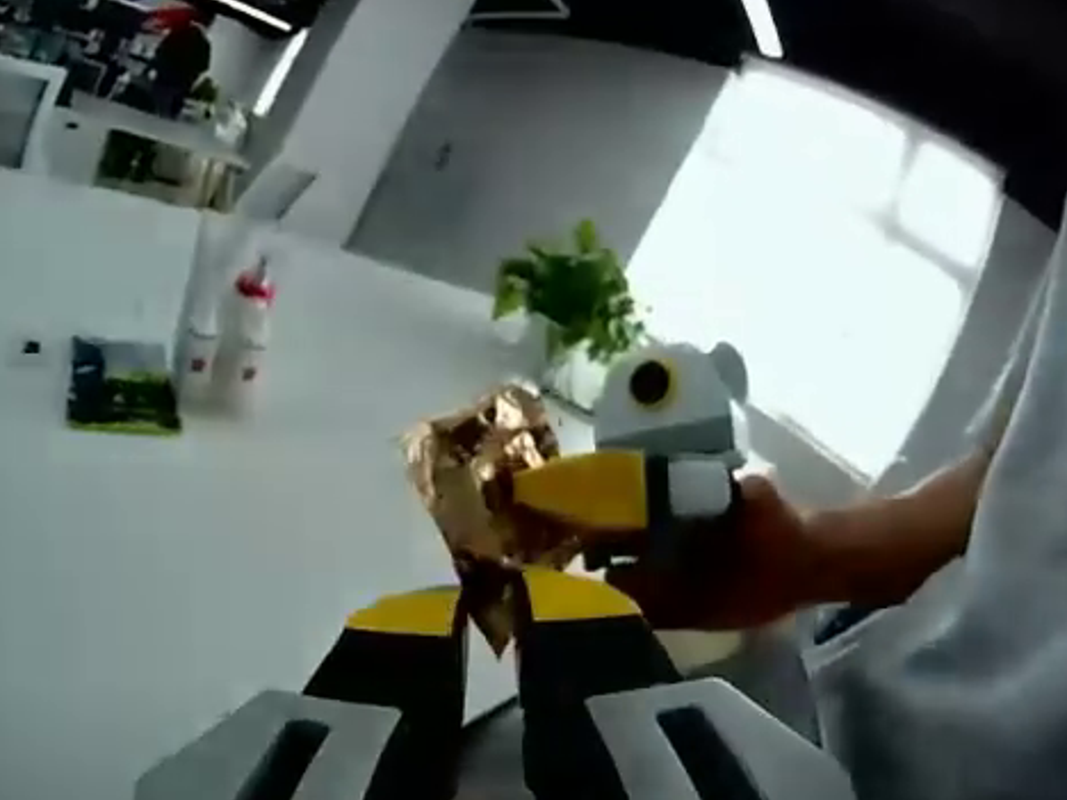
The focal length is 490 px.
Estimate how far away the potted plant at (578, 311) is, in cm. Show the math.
Actual span: about 28.6 cm
Edges: (533, 343), (626, 277)
Span in pixels = sqrt((626 - 533)^2 + (343 - 277)^2) = 114 px
Distance = focal length * actual span / span in pixels = 490 * 28.6 / 114 = 122.9 cm
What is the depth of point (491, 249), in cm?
314.1
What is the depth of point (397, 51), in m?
2.56
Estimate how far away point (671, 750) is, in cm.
4.3
